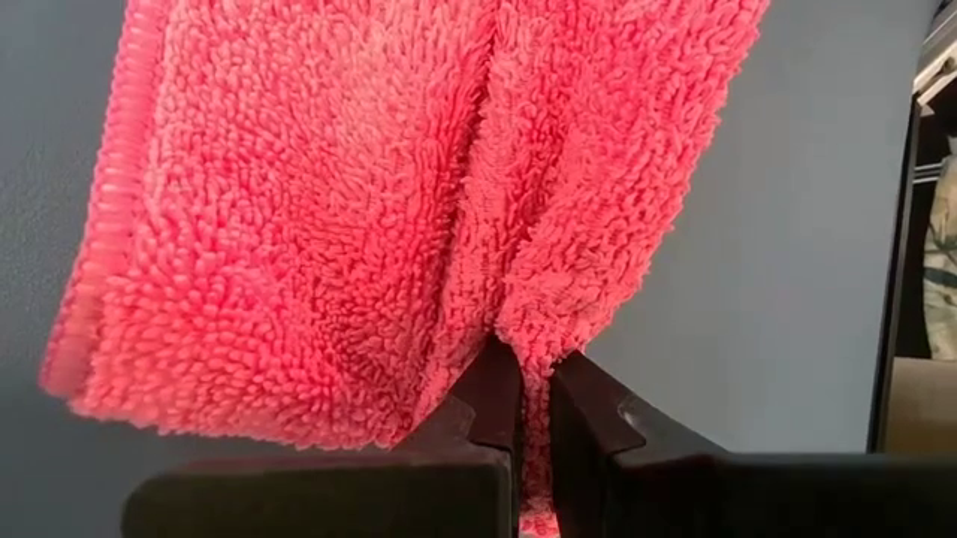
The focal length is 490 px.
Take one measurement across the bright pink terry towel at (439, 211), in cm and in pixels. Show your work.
Real size ≈ 10.2 cm
Edges: (106, 124), (647, 266)
Size in the image = √((647 - 106)² + (266 - 124)²) = 559 px
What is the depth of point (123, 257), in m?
0.085
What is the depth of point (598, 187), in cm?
9.1
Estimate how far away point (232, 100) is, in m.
0.096
